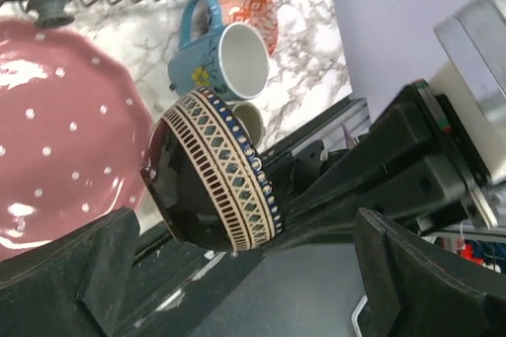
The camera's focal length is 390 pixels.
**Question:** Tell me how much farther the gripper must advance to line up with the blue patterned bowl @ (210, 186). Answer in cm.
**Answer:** about 4.4cm

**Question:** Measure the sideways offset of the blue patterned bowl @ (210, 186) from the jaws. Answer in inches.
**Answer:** 0.8in to the left

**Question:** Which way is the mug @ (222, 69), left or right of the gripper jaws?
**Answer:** left

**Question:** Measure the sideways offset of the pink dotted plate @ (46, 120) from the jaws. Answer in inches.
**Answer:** 6.7in to the left

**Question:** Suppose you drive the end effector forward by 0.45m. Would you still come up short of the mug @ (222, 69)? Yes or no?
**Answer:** no

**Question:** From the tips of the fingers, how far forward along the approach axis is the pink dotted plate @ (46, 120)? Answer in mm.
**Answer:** about 153mm

